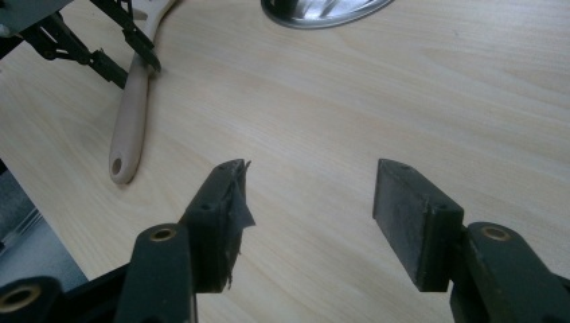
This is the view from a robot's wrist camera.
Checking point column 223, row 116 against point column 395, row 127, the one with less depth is point column 395, row 127.
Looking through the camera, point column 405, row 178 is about 8.8 cm away.
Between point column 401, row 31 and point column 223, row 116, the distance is 15.5 cm.
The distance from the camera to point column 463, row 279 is 6.8 cm.
